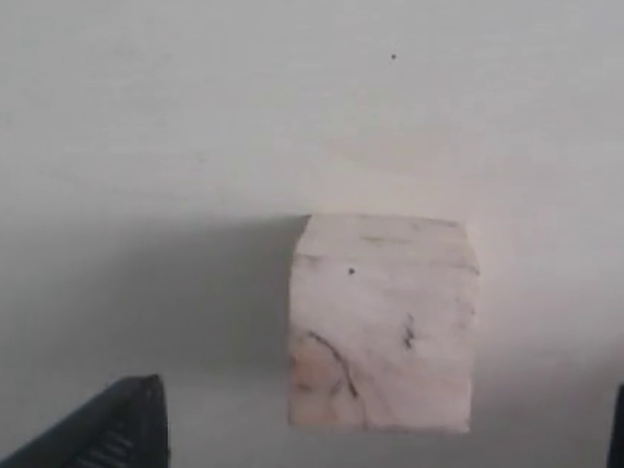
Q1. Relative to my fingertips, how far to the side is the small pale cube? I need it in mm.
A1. left by 3 mm

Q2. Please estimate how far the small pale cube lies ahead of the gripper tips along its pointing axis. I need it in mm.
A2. 39 mm

